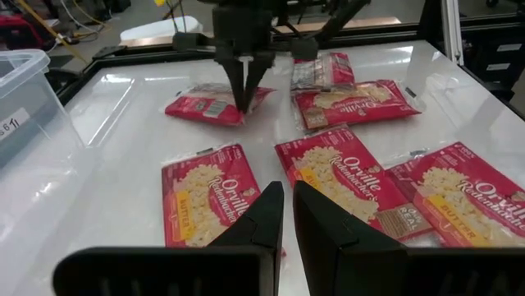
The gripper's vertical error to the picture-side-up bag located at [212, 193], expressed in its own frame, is 0.091 m down.
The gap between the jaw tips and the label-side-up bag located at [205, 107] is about 0.329 m.
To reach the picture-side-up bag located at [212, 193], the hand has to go left.
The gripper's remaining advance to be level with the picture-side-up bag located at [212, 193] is 0.166 m.
